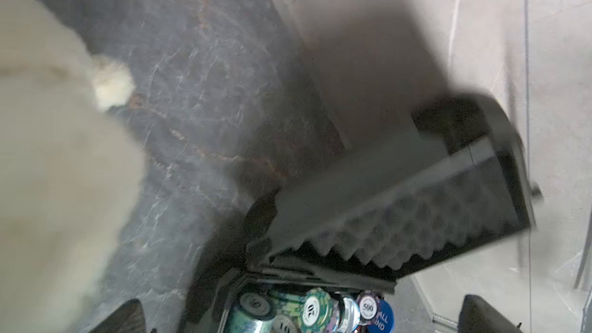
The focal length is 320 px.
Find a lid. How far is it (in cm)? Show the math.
Pixel: (394, 180)
Edges: (252, 270), (522, 146)
Span in pixels = √((522 − 252)² + (270 − 146)²) = 297 px
Physical span ≈ 21.9 cm
Depth = focal length × physical span ÷ span in pixels = 320 × 21.9 ÷ 297 = 23.6 cm
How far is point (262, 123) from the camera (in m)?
0.334
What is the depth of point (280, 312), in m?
0.294
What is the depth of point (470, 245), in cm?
32.0
